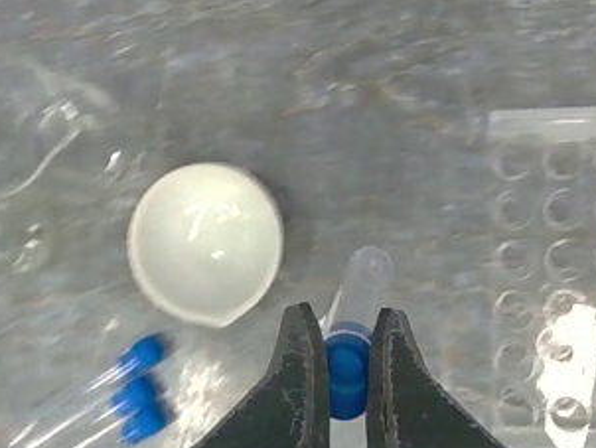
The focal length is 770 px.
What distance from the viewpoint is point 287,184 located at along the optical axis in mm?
337

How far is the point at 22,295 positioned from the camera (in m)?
0.37

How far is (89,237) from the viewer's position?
359mm

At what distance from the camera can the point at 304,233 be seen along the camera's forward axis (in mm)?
335

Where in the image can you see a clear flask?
(16,121)

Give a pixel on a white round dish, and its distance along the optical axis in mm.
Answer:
(206,243), 331 mm

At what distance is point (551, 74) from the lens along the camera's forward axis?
1.020 feet

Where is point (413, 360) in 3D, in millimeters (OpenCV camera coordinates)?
(17, 20, 114)

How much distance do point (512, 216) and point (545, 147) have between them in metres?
0.03

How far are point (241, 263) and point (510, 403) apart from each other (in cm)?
12.6

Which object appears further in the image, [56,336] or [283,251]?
[56,336]

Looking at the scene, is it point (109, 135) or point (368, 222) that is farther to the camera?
point (109, 135)

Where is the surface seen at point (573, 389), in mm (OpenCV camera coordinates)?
(113, 68, 306)

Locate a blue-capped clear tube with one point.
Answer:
(354, 372)

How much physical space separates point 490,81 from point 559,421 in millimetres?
143

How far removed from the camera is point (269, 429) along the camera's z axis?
8.9cm

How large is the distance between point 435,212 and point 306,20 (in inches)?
3.95

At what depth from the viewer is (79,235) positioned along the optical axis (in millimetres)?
360

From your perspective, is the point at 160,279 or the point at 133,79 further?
the point at 133,79

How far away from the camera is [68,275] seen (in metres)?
0.36
